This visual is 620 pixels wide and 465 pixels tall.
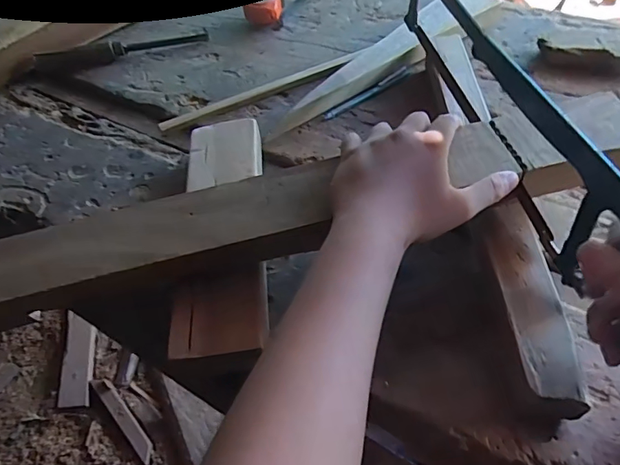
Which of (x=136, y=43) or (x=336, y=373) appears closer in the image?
(x=336, y=373)

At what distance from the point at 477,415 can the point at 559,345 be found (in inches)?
3.03

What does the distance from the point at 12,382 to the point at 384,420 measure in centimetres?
107.2

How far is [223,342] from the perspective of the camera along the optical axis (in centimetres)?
37.3

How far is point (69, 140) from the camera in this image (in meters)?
0.59

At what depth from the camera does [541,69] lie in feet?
1.96

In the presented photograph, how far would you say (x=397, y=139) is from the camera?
0.37 m

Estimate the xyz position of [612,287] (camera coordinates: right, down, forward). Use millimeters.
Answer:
(165, 30, 258)

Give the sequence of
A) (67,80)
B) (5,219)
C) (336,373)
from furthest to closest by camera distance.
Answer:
1. (67,80)
2. (5,219)
3. (336,373)

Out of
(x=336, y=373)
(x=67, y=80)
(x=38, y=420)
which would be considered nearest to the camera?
(x=336, y=373)

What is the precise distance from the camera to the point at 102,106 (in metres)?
0.64

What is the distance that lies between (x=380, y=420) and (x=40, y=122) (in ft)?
1.86

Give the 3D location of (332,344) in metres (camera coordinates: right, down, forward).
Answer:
(0.012, 0.060, 0.253)

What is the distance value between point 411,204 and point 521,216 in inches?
4.95

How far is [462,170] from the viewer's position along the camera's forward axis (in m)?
0.39

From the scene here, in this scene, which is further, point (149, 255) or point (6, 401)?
point (6, 401)

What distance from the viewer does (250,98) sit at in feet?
2.03

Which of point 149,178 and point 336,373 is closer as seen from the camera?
point 336,373

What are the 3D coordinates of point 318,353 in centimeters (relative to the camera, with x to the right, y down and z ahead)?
(0.5, 6.4, 24.9)

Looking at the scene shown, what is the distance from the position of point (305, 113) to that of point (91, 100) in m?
0.31

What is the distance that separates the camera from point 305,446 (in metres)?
0.22

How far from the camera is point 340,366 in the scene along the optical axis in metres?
0.25

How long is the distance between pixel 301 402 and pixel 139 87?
55.7 cm
